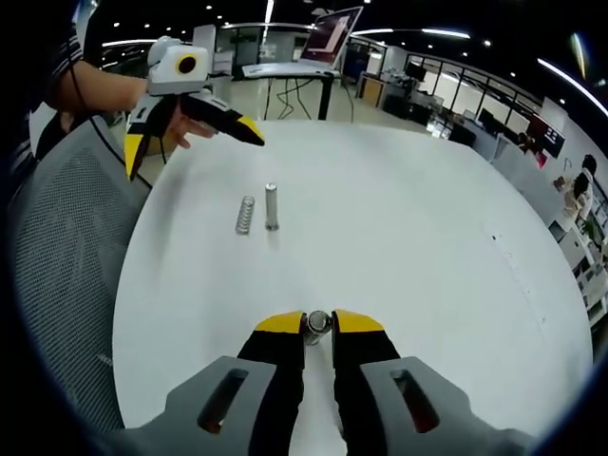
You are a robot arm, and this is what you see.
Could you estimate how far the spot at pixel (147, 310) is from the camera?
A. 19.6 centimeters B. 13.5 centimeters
B

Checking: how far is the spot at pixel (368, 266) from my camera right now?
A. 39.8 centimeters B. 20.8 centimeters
B

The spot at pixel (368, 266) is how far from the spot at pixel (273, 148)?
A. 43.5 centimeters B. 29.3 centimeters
B

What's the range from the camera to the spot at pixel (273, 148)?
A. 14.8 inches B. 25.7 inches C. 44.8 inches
A

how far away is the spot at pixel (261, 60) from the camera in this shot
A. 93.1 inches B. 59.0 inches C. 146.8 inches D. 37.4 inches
C

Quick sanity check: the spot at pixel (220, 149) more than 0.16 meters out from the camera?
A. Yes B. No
A

